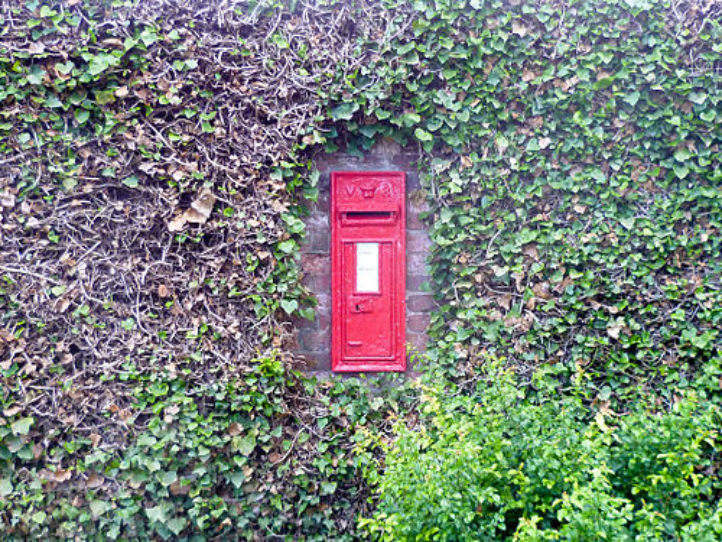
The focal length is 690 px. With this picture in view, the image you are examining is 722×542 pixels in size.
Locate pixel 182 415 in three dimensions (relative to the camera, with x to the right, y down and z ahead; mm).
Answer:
(-1000, 810, 3872)

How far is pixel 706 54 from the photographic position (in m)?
3.78

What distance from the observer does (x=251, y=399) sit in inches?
153

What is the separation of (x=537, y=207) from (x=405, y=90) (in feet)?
3.38

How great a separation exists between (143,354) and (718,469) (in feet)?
10.8

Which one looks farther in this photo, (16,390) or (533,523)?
(16,390)

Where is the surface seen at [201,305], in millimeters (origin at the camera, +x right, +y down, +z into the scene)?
(-908, 197, 3929)

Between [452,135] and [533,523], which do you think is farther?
[452,135]

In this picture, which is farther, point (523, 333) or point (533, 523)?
point (523, 333)

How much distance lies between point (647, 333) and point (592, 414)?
56cm

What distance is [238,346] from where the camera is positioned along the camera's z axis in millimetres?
3896

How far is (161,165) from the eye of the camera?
3864 mm

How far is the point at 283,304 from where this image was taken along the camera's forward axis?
389cm

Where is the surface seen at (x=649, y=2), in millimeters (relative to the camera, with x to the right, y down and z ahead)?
(1593, -1485, 3774)

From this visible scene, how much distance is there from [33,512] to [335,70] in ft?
9.83

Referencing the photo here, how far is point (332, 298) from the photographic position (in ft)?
13.6

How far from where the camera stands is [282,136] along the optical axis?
154 inches

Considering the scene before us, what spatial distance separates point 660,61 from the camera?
3.79 metres

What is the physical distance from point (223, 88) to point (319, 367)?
1740 mm

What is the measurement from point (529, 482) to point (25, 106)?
324 cm

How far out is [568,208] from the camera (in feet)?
13.0
